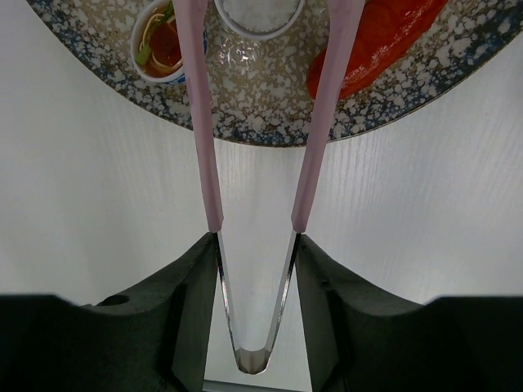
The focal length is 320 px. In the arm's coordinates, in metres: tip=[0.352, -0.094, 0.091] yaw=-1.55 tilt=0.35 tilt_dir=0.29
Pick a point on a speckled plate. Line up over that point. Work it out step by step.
Speckled plate: at (262, 102)
Going straight down, the gripper lands at: (271, 169)
Gap right in the picture ~ -0.006 m
Gap up in the picture ~ 0.047 m
Picture right, in the arm's axes = (cos(yaw), sin(yaw)) = (cos(-1.55), sin(-1.55)) = (0.021, -1.000)
Picture up, in the arm's axes = (-sin(yaw), cos(yaw)) = (1.000, 0.021)
Move = gap right * picture right + gap up * picture up = -0.006 * (0.021, -1.000) + 0.047 * (1.000, 0.021) = (0.047, 0.007) m
New position = tip + move = (0.352, -0.094) + (0.047, 0.007) = (0.399, -0.087) m
Length of the move = sqrt(0.047**2 + 0.007**2) = 0.048 m
Lined up already (within 0.02 m)? 0.048 >= 0.02, so no
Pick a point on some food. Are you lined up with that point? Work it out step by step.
Food: at (391, 24)
Going straight down, the gripper lands at: (271, 169)
Gap right in the picture ~ 0.053 m
Gap up in the picture ~ 0.089 m
Picture right, in the arm's axes = (cos(yaw), sin(yaw)) = (cos(-1.55), sin(-1.55)) = (0.021, -1.000)
Picture up, in the arm's axes = (-sin(yaw), cos(yaw)) = (1.000, 0.021)
Move = gap right * picture right + gap up * picture up = 0.053 * (0.021, -1.000) + 0.089 * (1.000, 0.021) = (0.090, -0.051) m
New position = tip + move = (0.352, -0.094) + (0.090, -0.051) = (0.442, -0.145) m
Length of the move = sqrt(0.090**2 + (-0.051)**2) = 0.103 m
Lined up (within 0.02 m)? 0.103 >= 0.02, so no
